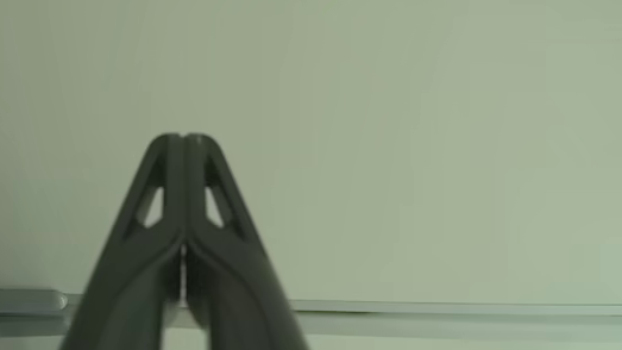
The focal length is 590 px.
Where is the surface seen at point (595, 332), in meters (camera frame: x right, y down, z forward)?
(0.383, 0.214, 0.925)

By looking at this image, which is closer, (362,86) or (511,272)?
(362,86)

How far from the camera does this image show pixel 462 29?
620 mm

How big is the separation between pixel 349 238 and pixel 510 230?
197 millimetres

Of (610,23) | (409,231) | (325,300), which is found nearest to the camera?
(610,23)

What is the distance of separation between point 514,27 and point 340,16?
169mm

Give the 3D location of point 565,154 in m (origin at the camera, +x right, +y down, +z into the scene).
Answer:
(0.279, -0.027, 0.731)

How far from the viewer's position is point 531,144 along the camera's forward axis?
72.0cm

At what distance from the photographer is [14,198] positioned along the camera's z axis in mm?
710

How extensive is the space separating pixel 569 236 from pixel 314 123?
365 mm

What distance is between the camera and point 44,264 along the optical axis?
795mm

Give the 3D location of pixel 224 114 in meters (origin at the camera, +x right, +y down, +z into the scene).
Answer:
(-0.098, -0.070, 0.665)

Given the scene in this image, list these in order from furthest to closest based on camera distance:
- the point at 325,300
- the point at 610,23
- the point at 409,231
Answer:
the point at 325,300 > the point at 409,231 > the point at 610,23

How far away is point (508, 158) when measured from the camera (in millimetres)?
734

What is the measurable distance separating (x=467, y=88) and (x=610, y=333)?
0.468m

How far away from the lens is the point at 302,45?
619 mm

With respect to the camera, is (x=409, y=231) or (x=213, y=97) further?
(x=409, y=231)

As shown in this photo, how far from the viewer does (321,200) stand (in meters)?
0.765

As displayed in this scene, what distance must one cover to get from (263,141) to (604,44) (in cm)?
35.7

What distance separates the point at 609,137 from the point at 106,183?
580 millimetres

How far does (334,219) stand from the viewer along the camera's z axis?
0.786 m

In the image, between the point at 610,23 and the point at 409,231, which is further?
the point at 409,231

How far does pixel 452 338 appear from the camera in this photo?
0.937 meters
